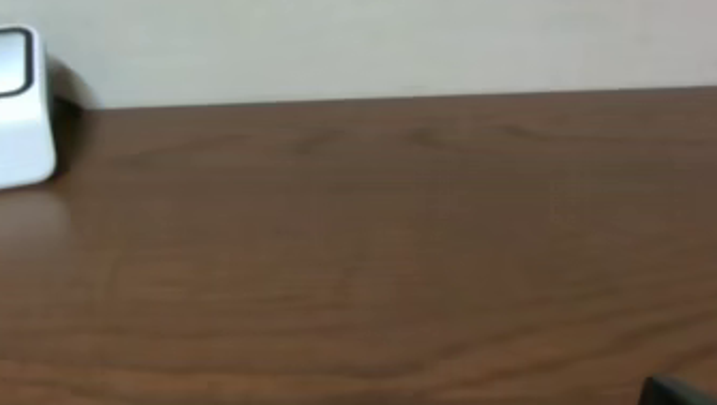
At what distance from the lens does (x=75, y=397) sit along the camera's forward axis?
314 mm

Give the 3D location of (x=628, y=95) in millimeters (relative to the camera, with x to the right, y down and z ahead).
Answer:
(225, -91, 618)

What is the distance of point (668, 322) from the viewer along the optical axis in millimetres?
371

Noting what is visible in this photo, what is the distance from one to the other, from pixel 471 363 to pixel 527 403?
32 mm

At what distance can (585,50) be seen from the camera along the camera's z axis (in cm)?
60.0

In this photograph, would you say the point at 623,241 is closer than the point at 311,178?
Yes

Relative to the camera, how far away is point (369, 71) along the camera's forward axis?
0.594 m

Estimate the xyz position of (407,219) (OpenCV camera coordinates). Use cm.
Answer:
(2.9, 1.1, 44.7)

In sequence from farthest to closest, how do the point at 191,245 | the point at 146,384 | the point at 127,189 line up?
1. the point at 127,189
2. the point at 191,245
3. the point at 146,384

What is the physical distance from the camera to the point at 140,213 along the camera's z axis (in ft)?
1.477

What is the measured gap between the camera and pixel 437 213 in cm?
45.5

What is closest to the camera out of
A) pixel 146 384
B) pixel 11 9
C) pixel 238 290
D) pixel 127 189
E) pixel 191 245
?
pixel 146 384

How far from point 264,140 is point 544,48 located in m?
0.246

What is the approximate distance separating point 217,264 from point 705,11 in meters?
0.447

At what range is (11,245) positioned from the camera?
0.416 m

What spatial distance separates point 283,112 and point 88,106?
174 millimetres

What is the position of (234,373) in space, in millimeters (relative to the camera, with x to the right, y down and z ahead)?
(-60, 82, 330)

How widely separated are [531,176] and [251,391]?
0.265 meters

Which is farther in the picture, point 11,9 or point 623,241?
point 11,9

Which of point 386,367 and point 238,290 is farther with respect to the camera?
point 238,290

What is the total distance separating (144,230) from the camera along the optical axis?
0.433 meters

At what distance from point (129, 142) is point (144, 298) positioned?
20.1 centimetres

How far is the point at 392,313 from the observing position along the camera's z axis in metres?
0.369
